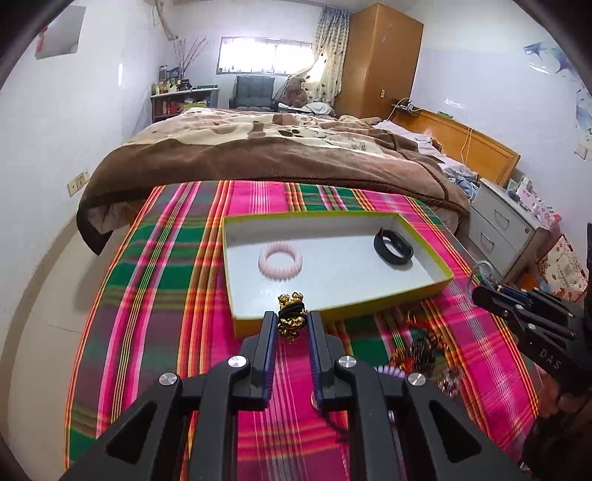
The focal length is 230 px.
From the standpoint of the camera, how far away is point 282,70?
6.923 ft

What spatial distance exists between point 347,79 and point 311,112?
2.043 feet

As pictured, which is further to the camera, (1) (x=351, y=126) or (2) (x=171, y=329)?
(1) (x=351, y=126)

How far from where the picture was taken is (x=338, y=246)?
30.7 centimetres

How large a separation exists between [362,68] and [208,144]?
80.86 inches

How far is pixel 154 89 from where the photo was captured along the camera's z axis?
161.9 centimetres

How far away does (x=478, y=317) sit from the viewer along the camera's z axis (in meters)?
0.243

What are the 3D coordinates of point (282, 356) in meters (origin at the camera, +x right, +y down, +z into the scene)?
(-0.010, 0.085, 0.187)

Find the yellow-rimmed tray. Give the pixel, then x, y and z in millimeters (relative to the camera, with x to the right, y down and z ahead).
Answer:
(425,292), at (161, 40, 243)

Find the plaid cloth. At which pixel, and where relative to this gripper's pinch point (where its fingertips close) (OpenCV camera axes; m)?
(147, 296), offset (-0.155, 0.005, 0.075)

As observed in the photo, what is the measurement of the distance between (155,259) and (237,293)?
11.9 cm

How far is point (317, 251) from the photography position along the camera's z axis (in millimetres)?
294

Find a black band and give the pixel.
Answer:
(393, 246)

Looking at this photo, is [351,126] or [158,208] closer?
[158,208]

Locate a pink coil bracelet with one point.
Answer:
(281,261)

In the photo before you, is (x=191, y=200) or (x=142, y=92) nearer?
(x=191, y=200)

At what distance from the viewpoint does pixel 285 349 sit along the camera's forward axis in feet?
0.631

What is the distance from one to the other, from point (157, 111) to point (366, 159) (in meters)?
2.429

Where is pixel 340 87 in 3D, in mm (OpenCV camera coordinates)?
(574, -2105, 2158)

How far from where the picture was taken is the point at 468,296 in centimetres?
27.0

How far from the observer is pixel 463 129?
1.138 meters
